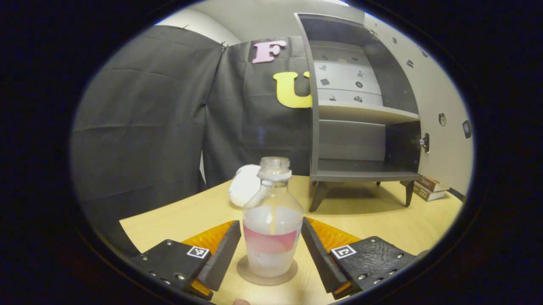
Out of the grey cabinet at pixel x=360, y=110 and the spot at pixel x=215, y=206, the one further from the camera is the spot at pixel x=215, y=206.
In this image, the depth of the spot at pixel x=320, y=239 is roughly 9.5 cm.
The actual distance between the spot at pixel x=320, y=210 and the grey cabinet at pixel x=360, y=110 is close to 36.6 cm.
